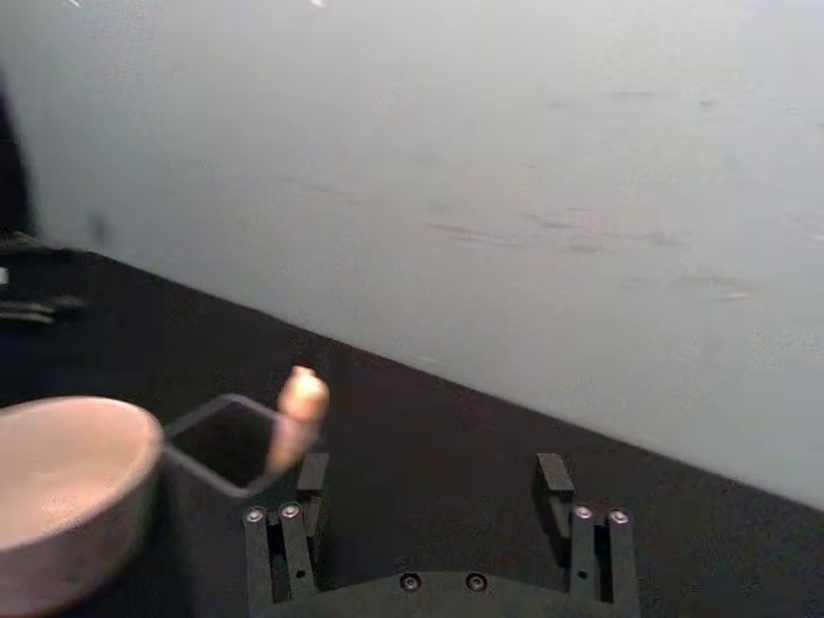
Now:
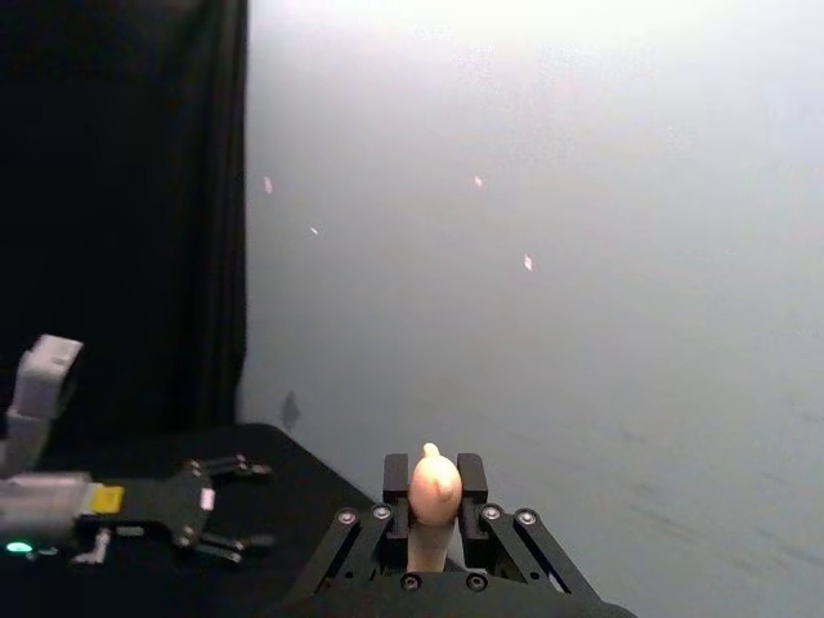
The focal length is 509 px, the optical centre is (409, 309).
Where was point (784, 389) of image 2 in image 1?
[539, 83]
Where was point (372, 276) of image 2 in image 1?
[155, 46]
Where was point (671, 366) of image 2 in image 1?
[452, 82]
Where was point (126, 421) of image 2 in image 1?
out of view
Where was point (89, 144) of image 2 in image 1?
out of view
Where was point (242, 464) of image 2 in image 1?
[30, 241]
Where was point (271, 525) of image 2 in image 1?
[97, 326]
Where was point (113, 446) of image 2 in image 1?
out of view
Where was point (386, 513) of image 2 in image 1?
on the gripper
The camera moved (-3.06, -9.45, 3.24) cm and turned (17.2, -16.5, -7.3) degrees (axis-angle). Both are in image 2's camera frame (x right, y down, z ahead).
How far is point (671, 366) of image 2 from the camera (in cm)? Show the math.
In image 1: (452, 82)
Lens distortion: small
Without the rotation = (452, 82) rotated by (-17.2, 16.5, 7.3) degrees = (618, 255)
Parallax in y = 255 - 366 = -111 px
Pixels from centre = 255 - 309 = -54 px
Depth = (focal length × move down - pixels from centre × move ahead) / parallax = (509 × (-9.45) - (-54) × 3.24) / (-111) = (-4810.05 - (-174.96)) / (-111) = -4635.09 / (-111) = 41.8 cm
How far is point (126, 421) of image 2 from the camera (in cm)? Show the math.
In image 1: out of view, so can't triangulate
Estimated depth ≈ 98.4 cm
